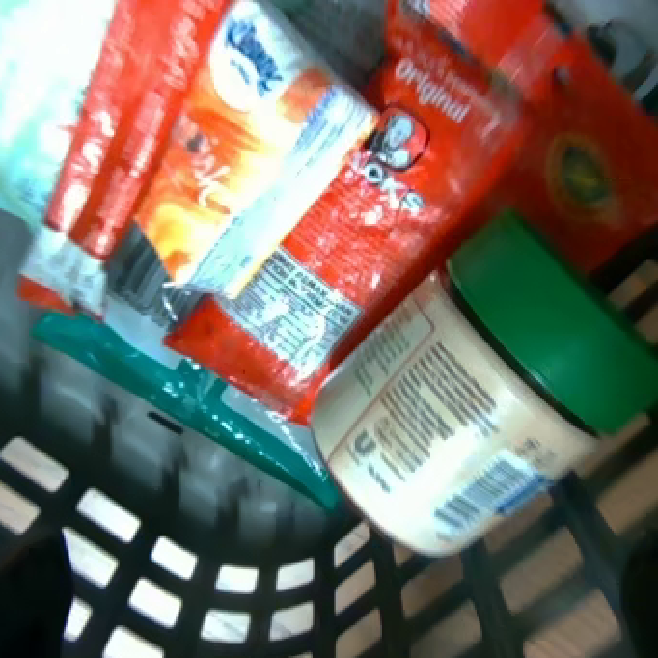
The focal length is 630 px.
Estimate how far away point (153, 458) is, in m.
0.267
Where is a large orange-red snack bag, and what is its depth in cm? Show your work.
Position in the image: (379, 230)
Endpoints: (239, 387), (482, 70)
Apparent span = √((482 − 239)² + (387 − 70)²) = 399 px
Actual span ≈ 12.8 cm
Depth = focal length × actual span ÷ apparent span = 630 × 12.8 ÷ 399 = 20.2 cm
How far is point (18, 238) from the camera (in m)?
0.230
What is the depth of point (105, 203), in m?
0.194
